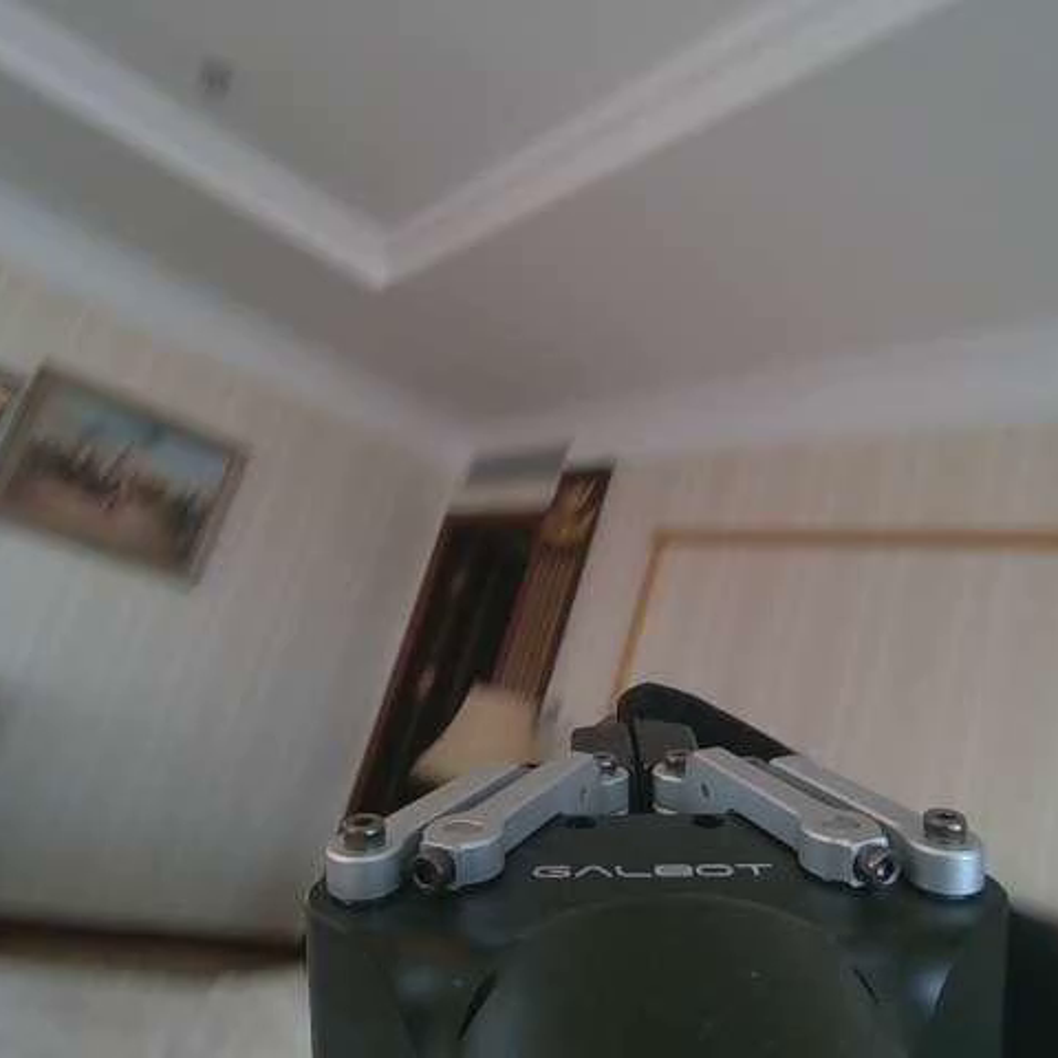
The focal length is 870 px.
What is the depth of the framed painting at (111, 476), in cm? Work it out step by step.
Physical span ≈ 57.6 cm
Opposite edges: (85, 545), (139, 403)
Span in pixels = √((139 − 85)² + (545 − 403)²) = 152 px
Distance from the camera = focal length × physical span ÷ span in pixels = 870 × 57.6 ÷ 152 = 329.7 cm
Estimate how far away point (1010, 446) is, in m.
2.101
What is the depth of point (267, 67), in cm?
216.4
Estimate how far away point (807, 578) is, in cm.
240.2
